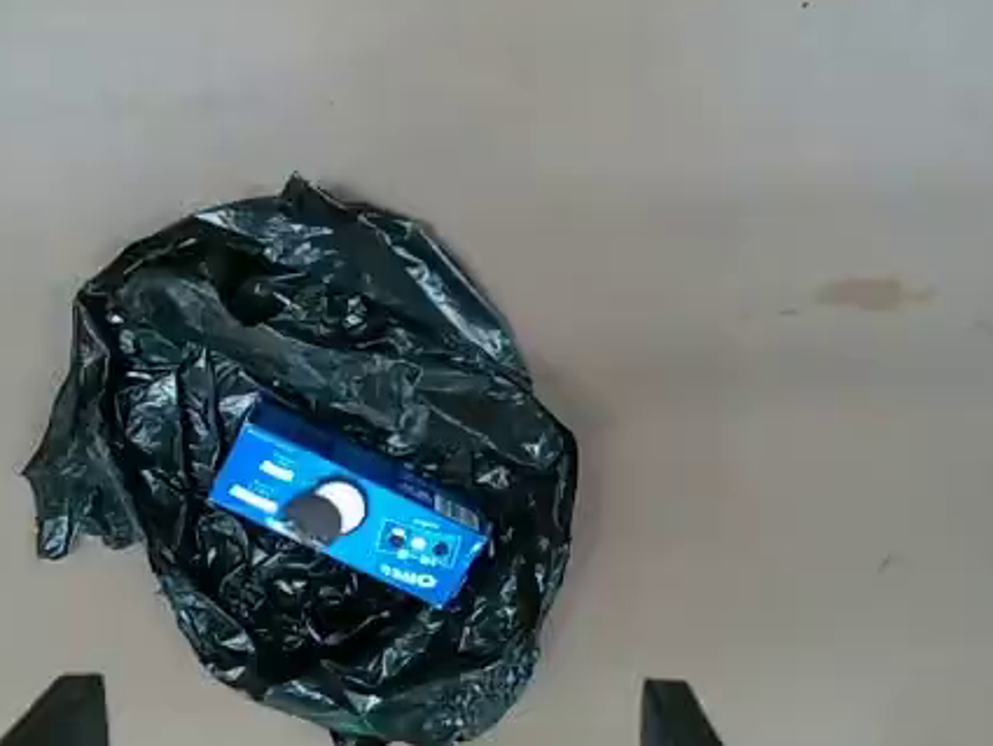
The black bag at pixel (316,328): how wide?
A) 228 millimetres
B) 370 millimetres
C) 601 millimetres
Answer: B)
